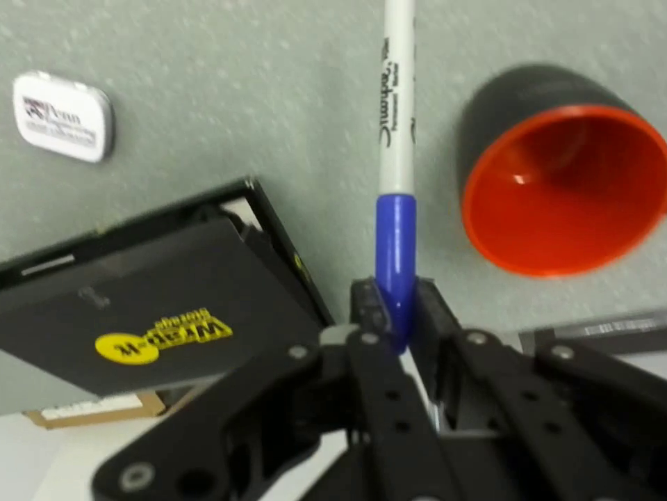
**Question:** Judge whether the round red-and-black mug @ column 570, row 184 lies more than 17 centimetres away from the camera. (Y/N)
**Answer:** Y

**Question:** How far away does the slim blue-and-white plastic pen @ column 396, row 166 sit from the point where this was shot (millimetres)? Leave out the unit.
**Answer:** 169

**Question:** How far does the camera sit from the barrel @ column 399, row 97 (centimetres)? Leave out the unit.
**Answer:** 16.9

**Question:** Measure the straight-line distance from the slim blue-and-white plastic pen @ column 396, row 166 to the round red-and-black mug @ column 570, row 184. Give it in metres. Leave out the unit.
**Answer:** 0.173

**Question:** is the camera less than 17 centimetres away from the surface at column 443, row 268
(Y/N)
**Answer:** N

